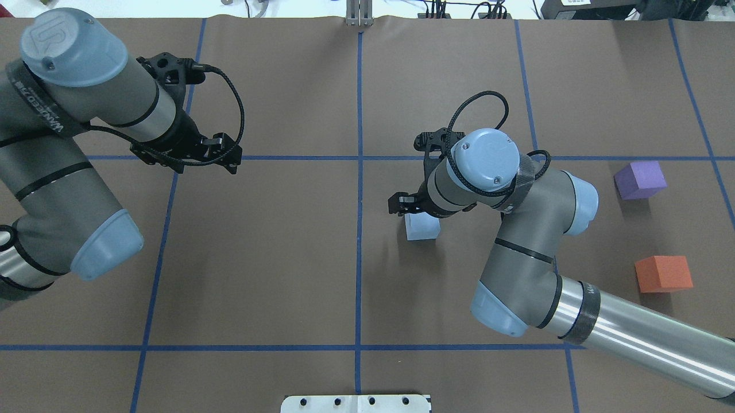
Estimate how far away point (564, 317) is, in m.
0.489
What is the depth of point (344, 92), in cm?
96.6
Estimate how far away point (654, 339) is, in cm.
47.0
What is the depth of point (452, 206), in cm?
57.8
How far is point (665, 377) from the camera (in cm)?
48.5
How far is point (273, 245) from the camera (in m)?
0.826
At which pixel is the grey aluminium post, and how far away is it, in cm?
(359, 13), 99.1 cm
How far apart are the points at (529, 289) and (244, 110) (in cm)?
74.4
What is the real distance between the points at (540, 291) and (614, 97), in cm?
71.4
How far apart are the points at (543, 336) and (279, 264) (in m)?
0.533
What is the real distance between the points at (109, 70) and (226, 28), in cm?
70.9
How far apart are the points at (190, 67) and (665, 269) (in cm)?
87.8
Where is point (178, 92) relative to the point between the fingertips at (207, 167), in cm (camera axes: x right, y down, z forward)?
2.4, -8.3, -15.3
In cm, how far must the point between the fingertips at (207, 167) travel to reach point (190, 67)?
18.2
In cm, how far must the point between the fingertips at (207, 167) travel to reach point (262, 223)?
20.3
